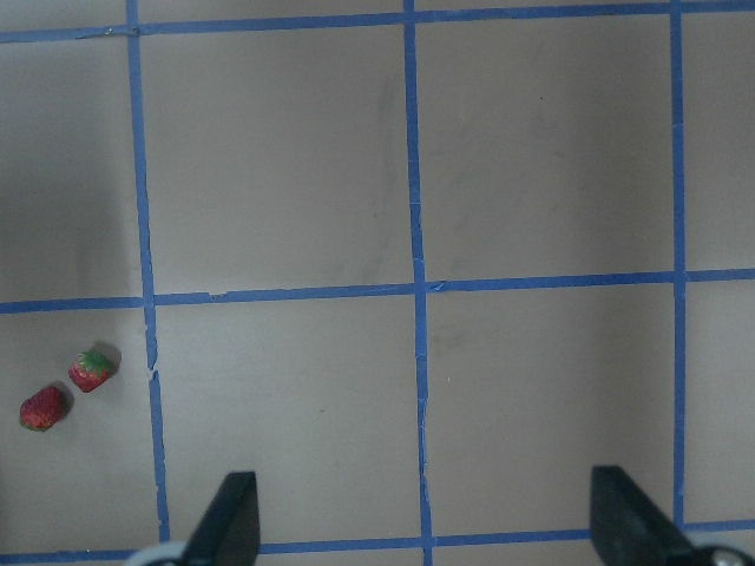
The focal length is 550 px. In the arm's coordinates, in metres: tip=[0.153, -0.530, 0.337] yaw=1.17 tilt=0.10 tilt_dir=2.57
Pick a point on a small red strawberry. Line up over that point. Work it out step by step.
Small red strawberry: at (43, 409)
Where the gripper would land: (390, 347)
Offset right in the image ~ -0.301 m
Offset up in the image ~ -0.045 m
Image right, in the arm's axes = (cos(yaw), sin(yaw)) = (cos(1.17), sin(1.17)) = (0.390, 0.921)
Image up, in the arm's axes = (-sin(yaw), cos(yaw)) = (-0.921, 0.390)
Move = offset right * image right + offset up * image up = -0.301 * (0.390, 0.921) + (-0.045) * (-0.921, 0.390) = (-0.076, -0.295) m
Goal = tip + move = (0.153, -0.530) + (-0.076, -0.295) = (0.077, -0.825) m
Distance to move = sqrt((-0.076)**2 + (-0.295)**2) = 0.305 m
Lined up before the move (within 0.02 m)? 0.305 >= 0.02, so no
